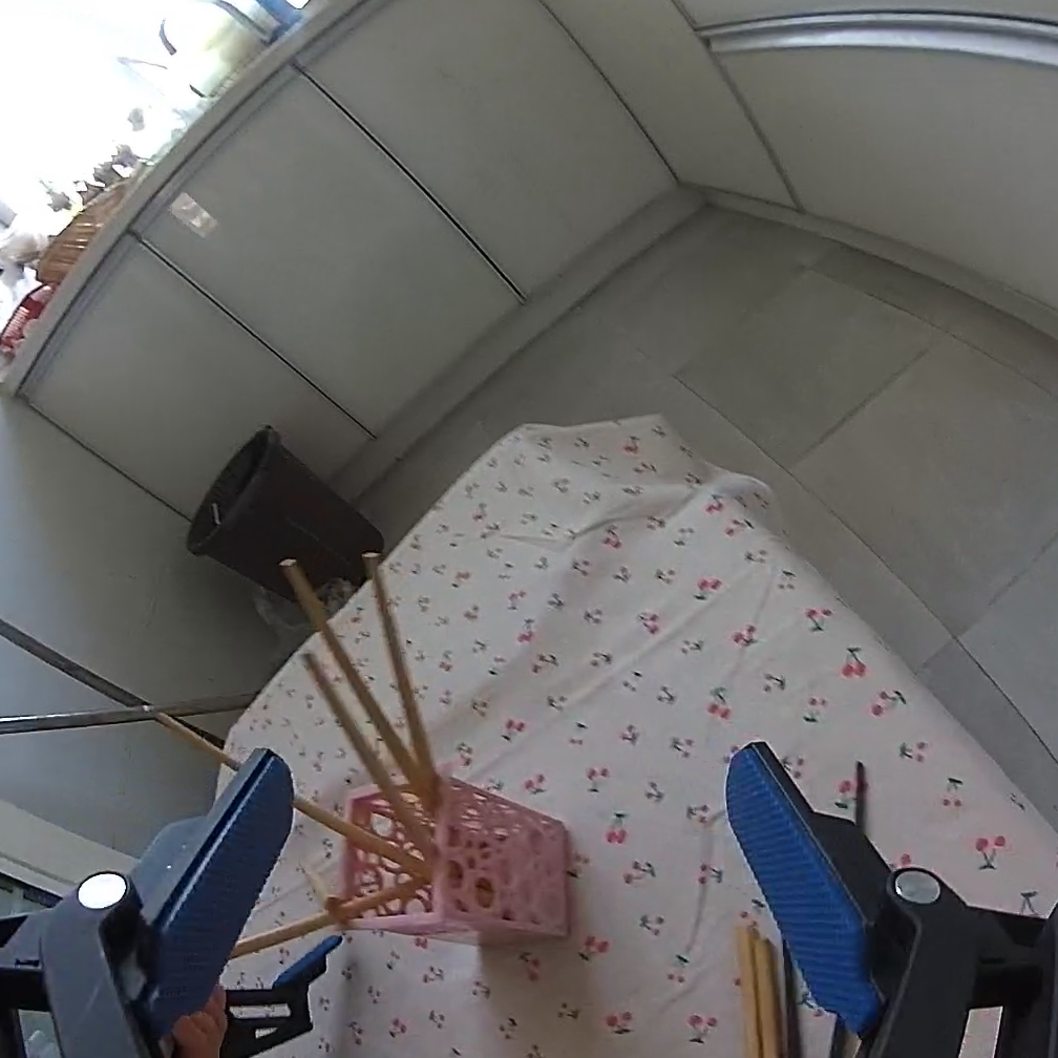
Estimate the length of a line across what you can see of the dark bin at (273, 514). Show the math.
Physical size ≈ 22.0 cm
Opposite edges: (242, 577), (328, 486)
Size in the image = √((328 - 242)² + (577 - 486)²) = 125 px
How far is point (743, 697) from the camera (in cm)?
32.4
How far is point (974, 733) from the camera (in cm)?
43.6
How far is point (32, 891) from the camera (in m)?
0.433
